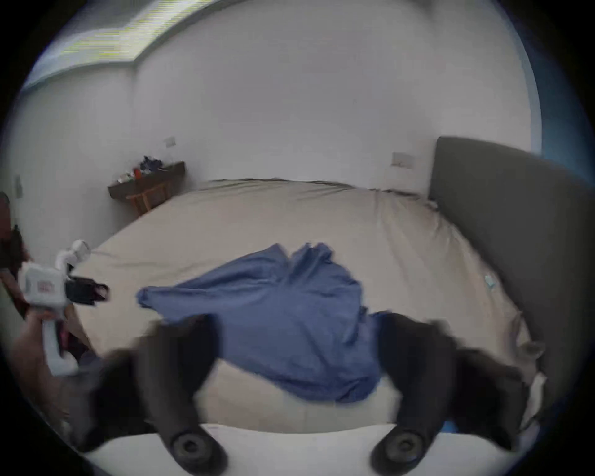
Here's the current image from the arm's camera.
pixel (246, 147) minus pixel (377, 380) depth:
106.2 centimeters
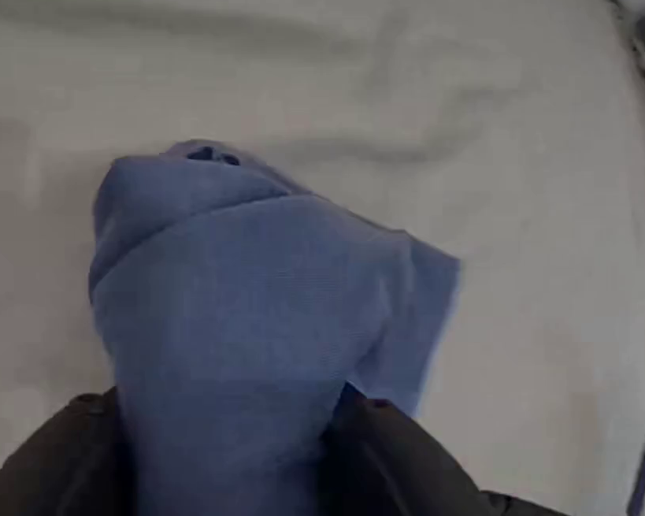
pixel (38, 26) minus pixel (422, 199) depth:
-14.3 centimeters
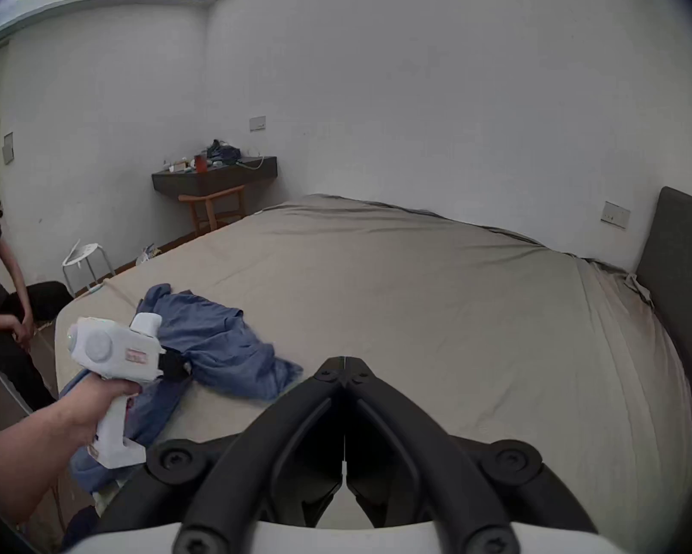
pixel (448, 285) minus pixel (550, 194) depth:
-15.5 centimeters
